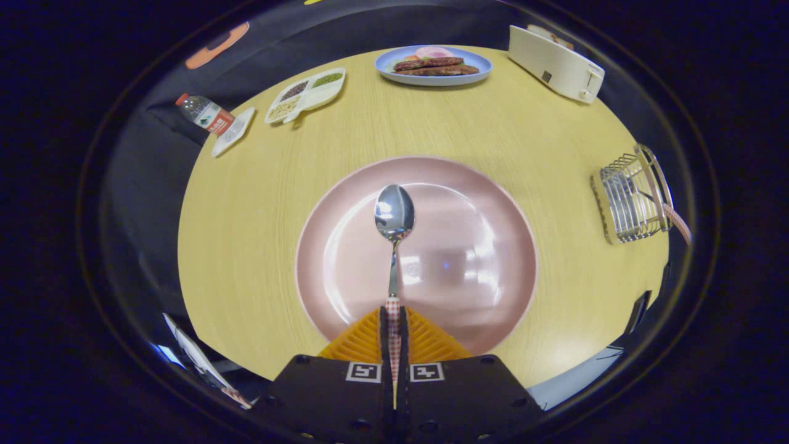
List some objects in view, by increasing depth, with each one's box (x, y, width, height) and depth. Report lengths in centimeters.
1. pink plate: [295, 157, 242, 197]; 16.2 cm
2. white divided tray: [264, 67, 82, 56]; 24.1 cm

